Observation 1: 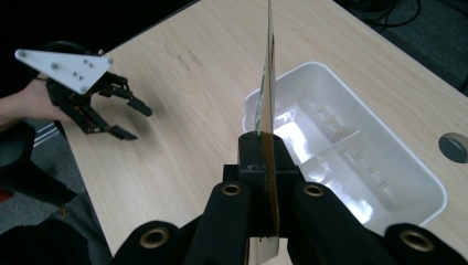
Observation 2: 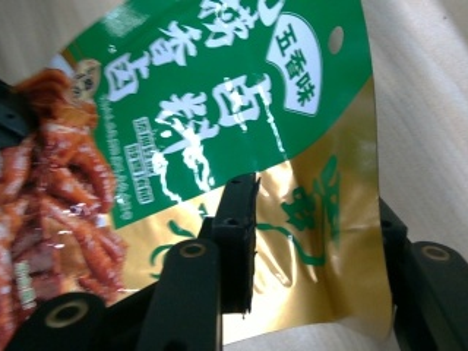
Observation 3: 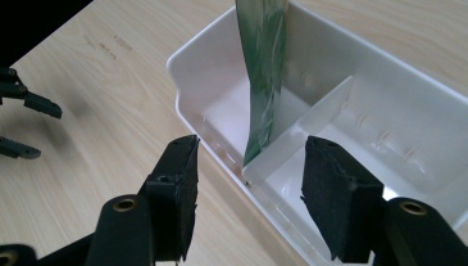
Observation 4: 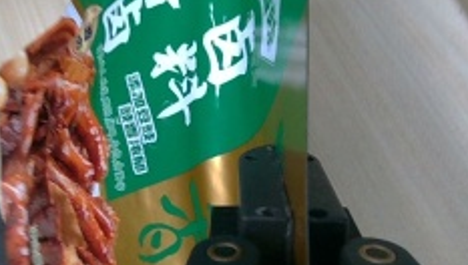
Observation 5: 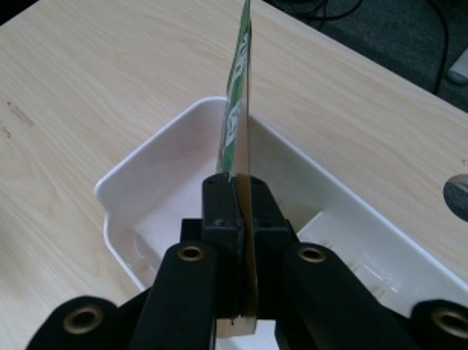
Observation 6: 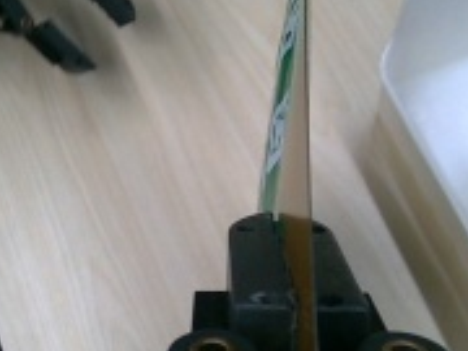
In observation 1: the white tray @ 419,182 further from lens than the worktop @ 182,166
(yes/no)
No.

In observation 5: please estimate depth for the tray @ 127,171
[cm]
Close to 23.6 cm.

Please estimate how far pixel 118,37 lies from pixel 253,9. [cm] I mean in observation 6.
They're about 9.8 cm apart.

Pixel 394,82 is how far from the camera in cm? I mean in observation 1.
I'd estimate 41.6 cm.

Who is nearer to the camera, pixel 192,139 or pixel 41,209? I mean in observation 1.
The nearer one is pixel 192,139.

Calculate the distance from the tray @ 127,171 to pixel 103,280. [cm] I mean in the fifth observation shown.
roughly 11.4 cm

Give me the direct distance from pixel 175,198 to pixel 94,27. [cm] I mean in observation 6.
The distance is about 15.0 cm.

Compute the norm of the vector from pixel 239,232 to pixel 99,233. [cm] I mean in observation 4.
12.8 cm

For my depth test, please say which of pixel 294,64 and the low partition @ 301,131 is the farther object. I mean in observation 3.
It would be pixel 294,64.

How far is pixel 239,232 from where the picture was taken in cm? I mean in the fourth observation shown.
8.1 cm.

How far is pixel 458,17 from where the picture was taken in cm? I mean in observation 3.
Close to 31.6 cm.

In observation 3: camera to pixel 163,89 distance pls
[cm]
36.2 cm or so.

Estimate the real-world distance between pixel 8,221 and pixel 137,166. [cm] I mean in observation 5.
Estimated: 16.8 cm.

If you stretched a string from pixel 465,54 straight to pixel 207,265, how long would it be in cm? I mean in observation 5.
Roughly 145.9 cm in a straight line.

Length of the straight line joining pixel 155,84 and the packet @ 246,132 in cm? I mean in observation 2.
approx 4.8 cm

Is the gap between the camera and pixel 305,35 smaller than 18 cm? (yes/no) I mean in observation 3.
No.

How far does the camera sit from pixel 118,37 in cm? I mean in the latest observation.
It's 41.0 cm away.

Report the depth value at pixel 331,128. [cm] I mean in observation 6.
I'd estimate 36.5 cm.

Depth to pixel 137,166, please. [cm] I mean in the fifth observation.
It's 24.2 cm away.

